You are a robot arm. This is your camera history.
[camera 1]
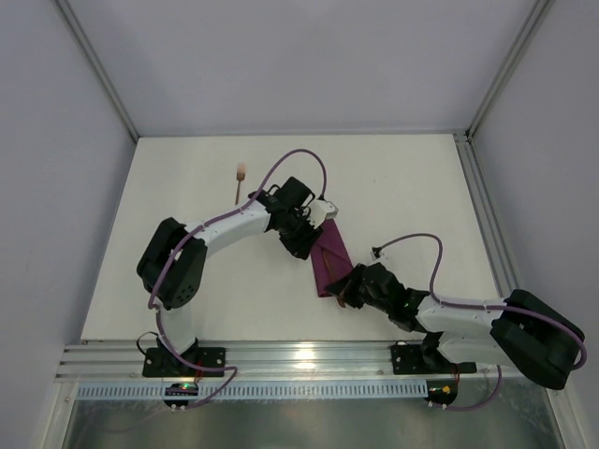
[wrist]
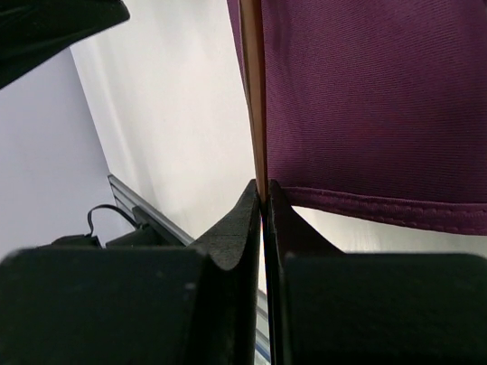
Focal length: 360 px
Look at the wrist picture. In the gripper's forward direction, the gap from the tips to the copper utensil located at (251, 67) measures 24 mm.
